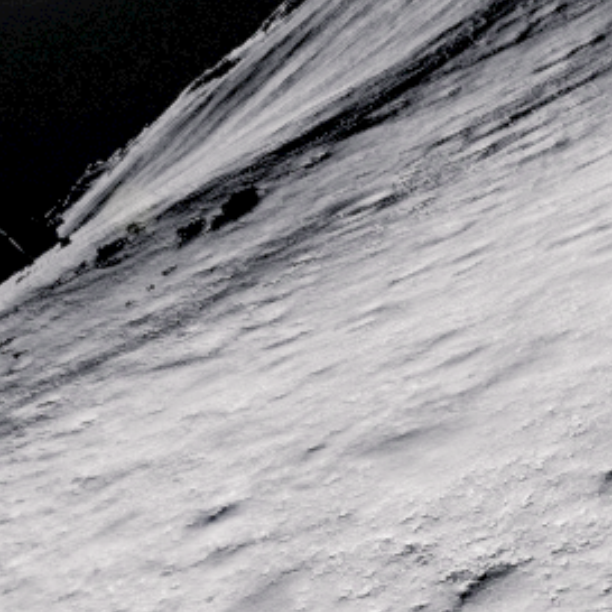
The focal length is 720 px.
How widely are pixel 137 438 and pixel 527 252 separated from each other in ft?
25.6

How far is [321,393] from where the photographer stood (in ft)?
37.1

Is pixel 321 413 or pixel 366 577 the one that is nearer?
pixel 366 577

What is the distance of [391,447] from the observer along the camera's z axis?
840 centimetres

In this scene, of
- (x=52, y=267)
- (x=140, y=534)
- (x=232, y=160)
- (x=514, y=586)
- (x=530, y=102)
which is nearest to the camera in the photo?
(x=514, y=586)

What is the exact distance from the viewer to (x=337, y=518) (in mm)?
7404

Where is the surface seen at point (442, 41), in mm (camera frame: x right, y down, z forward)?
(6841, -14007, 41083)

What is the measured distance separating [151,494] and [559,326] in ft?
19.8

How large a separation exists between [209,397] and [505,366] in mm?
6735

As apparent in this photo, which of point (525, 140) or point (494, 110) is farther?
point (494, 110)

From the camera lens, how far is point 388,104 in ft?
121

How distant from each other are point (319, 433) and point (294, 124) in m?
37.9

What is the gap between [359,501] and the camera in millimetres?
7552

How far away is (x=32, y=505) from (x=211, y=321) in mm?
8871

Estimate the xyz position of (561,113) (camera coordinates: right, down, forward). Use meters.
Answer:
(7.06, -5.48, 22.72)

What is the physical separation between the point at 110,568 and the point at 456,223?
40.4 ft

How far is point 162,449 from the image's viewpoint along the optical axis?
12.5 metres

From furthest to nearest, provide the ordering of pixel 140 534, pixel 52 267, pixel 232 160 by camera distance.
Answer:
1. pixel 232 160
2. pixel 52 267
3. pixel 140 534

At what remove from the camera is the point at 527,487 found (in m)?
6.34

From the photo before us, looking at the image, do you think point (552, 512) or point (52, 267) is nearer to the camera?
point (552, 512)

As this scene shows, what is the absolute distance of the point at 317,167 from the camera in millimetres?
33801

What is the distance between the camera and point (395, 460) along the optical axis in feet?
26.4

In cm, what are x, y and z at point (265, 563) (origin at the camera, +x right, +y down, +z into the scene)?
(-44, 261, 717)
